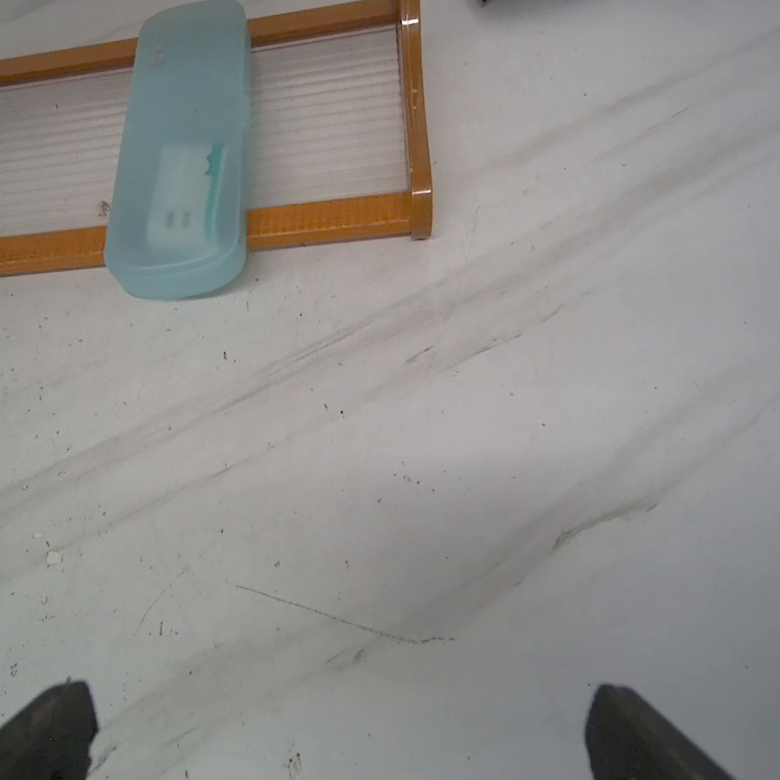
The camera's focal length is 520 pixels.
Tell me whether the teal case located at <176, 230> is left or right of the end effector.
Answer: left
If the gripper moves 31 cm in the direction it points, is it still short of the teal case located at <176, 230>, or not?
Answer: No.
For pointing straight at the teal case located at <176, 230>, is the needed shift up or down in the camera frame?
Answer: up
